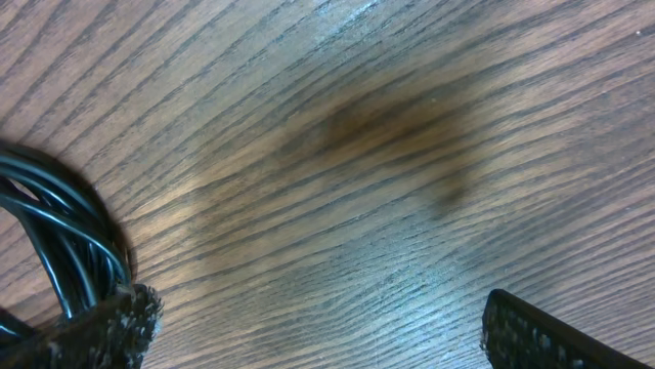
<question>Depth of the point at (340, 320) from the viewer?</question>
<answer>The depth is 143mm.</answer>
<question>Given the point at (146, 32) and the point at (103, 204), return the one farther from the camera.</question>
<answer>I'd go with the point at (103, 204).</answer>
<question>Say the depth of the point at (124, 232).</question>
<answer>141mm, roughly.</answer>
